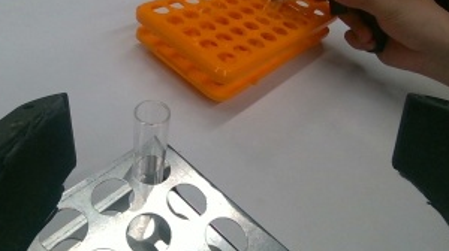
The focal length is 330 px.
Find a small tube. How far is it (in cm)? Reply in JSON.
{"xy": [151, 112], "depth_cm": 12.9}
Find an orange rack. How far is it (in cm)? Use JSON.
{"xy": [222, 41], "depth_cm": 31.3}
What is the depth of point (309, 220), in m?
0.242
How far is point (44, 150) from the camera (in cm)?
7.4
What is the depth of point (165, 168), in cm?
16.3
